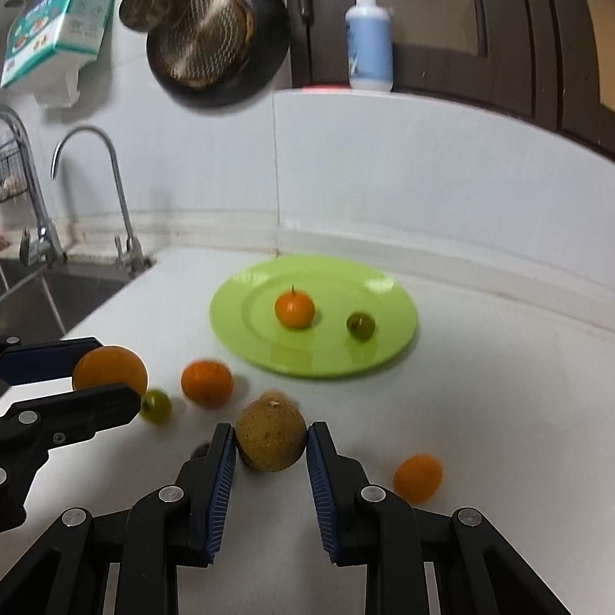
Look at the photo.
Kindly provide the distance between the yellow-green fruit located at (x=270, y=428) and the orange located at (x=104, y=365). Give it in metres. 0.075 m
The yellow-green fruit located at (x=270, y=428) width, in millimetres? 25 mm
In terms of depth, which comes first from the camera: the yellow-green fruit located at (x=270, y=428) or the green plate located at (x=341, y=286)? The yellow-green fruit
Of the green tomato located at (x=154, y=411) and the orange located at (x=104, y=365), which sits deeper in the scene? The green tomato
